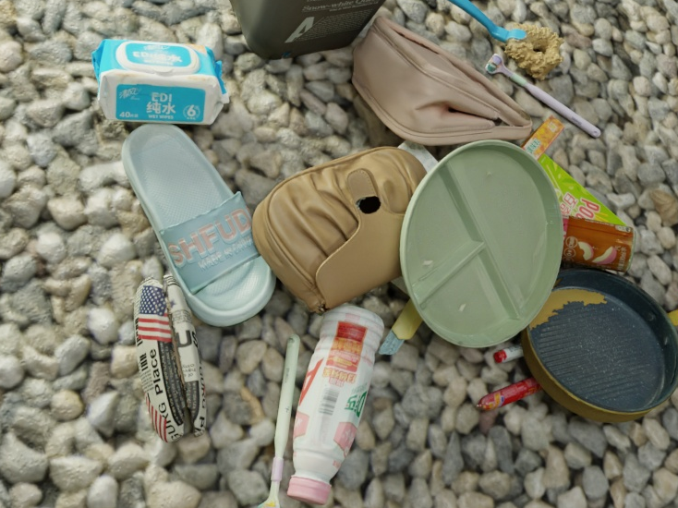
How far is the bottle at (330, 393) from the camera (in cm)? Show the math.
Opposite edges: (359, 307), (302, 501)
Actual span ≈ 20.9 cm
Apparent span = √((359 - 302)² + (501 - 307)²) = 202 px
Focal length ≈ 850 px
Distance from the camera = focal length · actual span / apparent span = 850 · 20.9 / 202 = 87.9 cm
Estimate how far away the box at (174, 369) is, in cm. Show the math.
Opposite edges: (151, 278), (182, 436)
Actual span ≈ 15.8 cm
Apparent span = √((182 - 151)² + (436 - 278)²) = 161 px
Distance from the camera = focal length · actual span / apparent span = 850 · 15.8 / 161 = 83.4 cm
